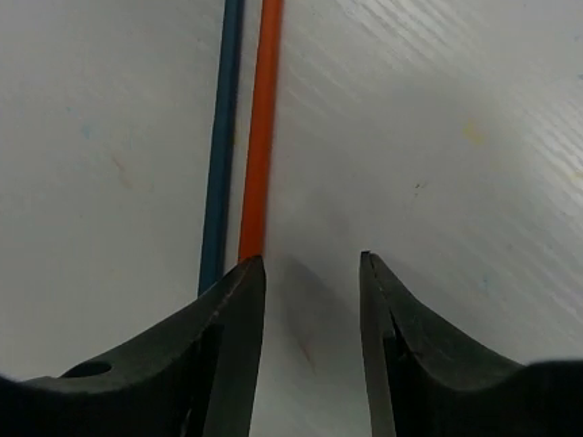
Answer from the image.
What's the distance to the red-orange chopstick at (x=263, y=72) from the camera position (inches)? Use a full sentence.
The distance between the lens and the red-orange chopstick at (x=263, y=72) is 6.3 inches.
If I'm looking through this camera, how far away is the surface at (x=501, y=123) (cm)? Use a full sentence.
The surface at (x=501, y=123) sits 15.1 centimetres from the camera.
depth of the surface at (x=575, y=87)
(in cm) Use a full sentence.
From the lens, the surface at (x=575, y=87) is about 14.4 centimetres away.
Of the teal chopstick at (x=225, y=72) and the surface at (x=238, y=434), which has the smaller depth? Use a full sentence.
Checking the teal chopstick at (x=225, y=72) against the surface at (x=238, y=434), the one with less depth is the surface at (x=238, y=434).
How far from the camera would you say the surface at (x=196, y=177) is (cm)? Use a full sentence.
The range from the camera to the surface at (x=196, y=177) is 17.3 centimetres.
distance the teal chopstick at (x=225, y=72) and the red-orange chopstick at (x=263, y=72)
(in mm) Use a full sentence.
Measured in 3D, the distance from the teal chopstick at (x=225, y=72) to the red-orange chopstick at (x=263, y=72) is 12 millimetres.
